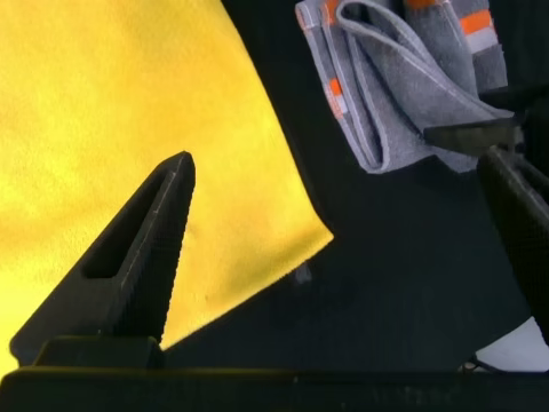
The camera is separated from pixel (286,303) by 293 millimeters.
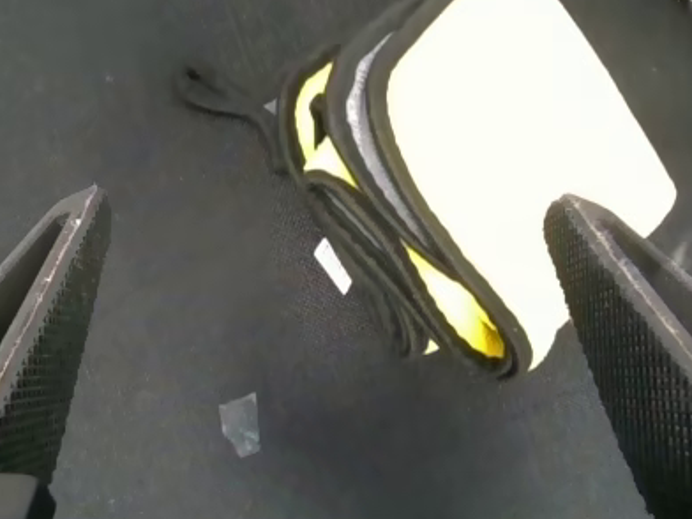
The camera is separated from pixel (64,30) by 242 millimeters.
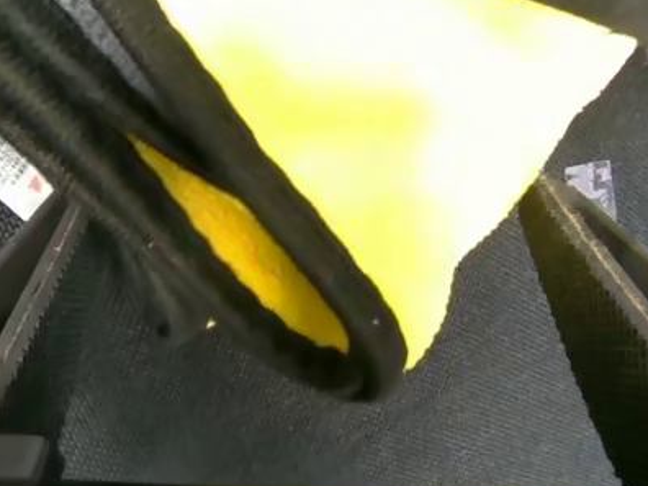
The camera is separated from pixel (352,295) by 95 millimeters.
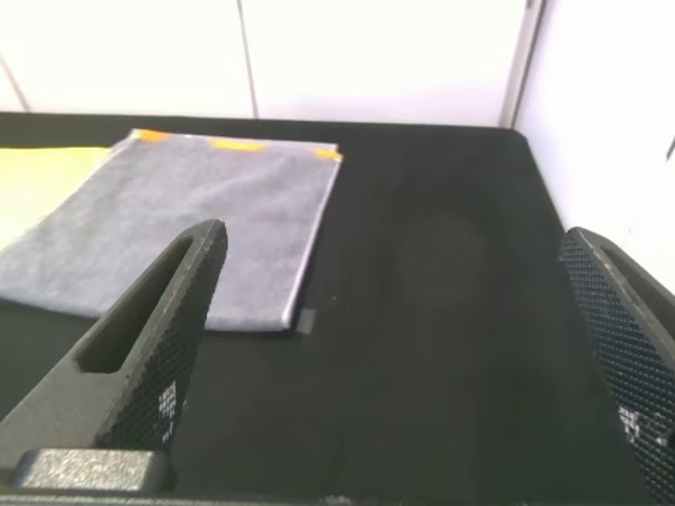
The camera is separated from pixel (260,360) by 413 millimeters.
